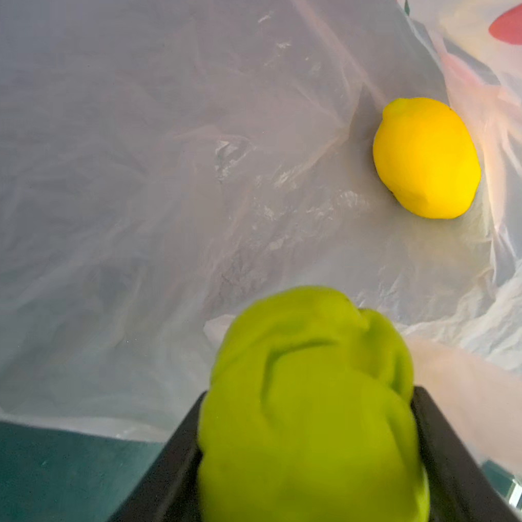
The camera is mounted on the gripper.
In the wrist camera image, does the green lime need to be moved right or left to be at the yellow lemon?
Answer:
right
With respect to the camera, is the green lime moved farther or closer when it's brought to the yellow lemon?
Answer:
farther
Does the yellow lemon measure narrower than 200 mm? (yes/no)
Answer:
yes
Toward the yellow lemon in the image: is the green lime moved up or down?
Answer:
up
